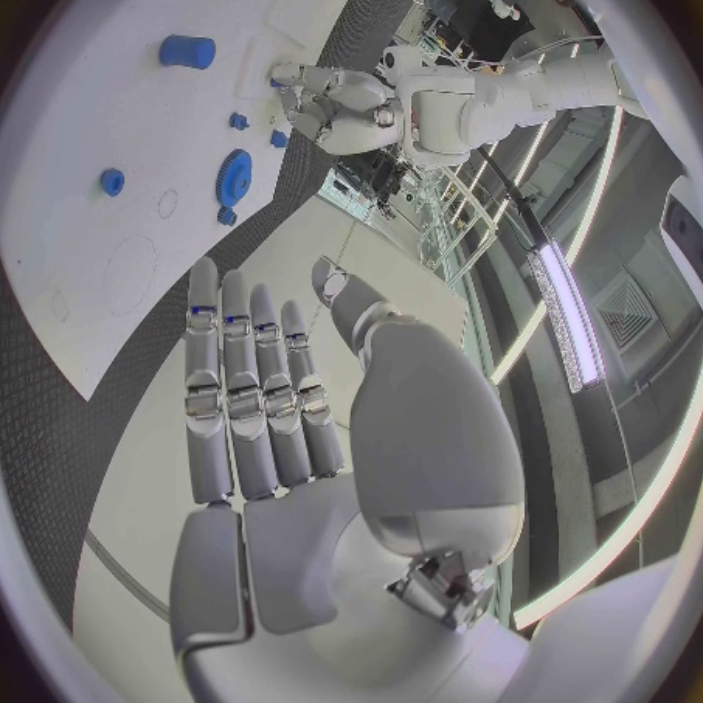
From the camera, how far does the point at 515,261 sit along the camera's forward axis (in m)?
2.13

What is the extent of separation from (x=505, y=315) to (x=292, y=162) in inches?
107.35

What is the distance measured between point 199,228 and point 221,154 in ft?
0.26

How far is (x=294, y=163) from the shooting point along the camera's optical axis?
1.256ft

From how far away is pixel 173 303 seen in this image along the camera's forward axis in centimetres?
22.4

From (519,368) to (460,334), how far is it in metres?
1.26

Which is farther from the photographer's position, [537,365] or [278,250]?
[537,365]

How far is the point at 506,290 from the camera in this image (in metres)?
2.23

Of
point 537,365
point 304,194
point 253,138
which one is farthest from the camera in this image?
point 537,365

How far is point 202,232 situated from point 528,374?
109.44 inches

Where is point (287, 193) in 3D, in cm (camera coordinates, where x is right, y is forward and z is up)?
(-15.7, 45.1, 31.3)

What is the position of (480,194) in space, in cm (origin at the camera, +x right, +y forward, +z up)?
(256.8, 328.9, 250.8)

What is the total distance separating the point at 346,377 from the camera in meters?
1.34

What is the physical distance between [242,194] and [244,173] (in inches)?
1.02

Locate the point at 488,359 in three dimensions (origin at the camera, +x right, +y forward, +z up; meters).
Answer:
(1.499, 2.027, -0.067)

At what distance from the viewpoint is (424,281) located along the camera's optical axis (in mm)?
1463

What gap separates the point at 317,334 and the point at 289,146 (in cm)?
103.2

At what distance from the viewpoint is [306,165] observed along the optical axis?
45.4cm

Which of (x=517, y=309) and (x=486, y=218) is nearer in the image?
(x=486, y=218)

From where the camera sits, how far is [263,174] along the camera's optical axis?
291 mm

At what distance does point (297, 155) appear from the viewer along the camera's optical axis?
1.222 feet

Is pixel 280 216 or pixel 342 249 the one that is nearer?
pixel 280 216

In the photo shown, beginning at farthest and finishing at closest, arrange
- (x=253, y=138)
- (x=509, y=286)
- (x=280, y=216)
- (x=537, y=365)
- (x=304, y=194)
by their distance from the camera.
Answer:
(x=509, y=286), (x=537, y=365), (x=304, y=194), (x=280, y=216), (x=253, y=138)
